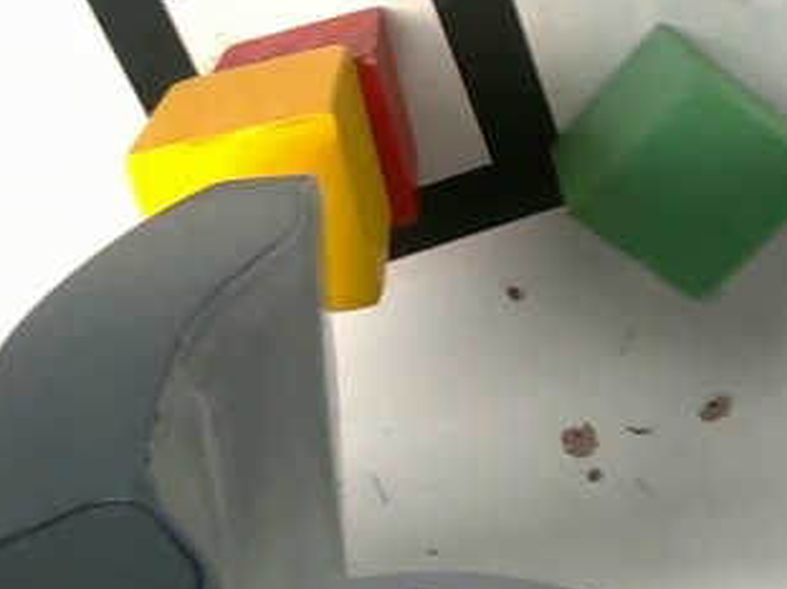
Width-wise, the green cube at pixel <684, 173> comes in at 5.1 centimeters.
